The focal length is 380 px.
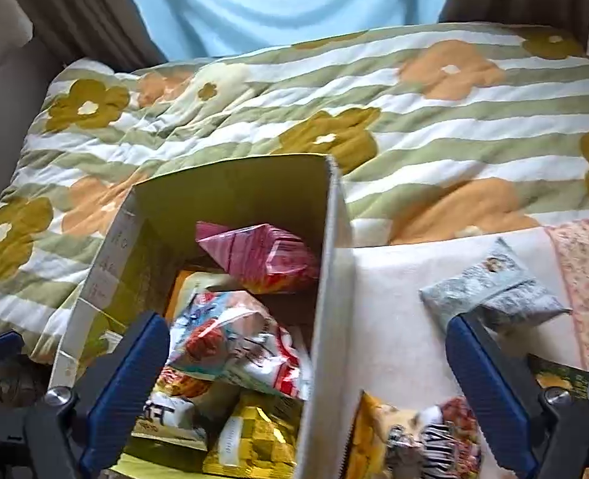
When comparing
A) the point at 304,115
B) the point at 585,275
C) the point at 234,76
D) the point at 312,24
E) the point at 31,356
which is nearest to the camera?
the point at 585,275

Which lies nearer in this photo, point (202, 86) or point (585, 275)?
point (585, 275)

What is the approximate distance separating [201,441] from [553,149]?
0.842m

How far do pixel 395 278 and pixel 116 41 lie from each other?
1534mm

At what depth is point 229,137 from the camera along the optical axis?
994 mm

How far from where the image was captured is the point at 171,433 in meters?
0.286

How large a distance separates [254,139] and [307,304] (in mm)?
662

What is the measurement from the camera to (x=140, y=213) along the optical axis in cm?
42.7

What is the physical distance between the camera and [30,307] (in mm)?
750

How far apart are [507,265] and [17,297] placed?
1.008 meters

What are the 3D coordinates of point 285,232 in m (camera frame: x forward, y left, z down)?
(0.373, 0.008, -0.007)

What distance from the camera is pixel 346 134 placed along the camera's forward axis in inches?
34.27

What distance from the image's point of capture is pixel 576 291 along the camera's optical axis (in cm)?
34.3

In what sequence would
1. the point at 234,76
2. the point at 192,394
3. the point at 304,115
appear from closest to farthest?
the point at 192,394, the point at 304,115, the point at 234,76

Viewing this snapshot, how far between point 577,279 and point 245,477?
40.4 cm

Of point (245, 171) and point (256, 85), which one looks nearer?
point (245, 171)

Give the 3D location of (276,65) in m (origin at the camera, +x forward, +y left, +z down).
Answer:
(1.115, 0.059, -0.549)

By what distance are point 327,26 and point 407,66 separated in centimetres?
59.5

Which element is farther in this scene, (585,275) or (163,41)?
(163,41)

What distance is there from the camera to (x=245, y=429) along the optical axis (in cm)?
28.5

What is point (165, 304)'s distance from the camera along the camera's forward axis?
45.0 centimetres

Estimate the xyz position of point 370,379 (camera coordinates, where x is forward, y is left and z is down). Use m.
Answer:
(0.363, -0.077, 0.143)

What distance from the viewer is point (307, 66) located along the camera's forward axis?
3.544 feet
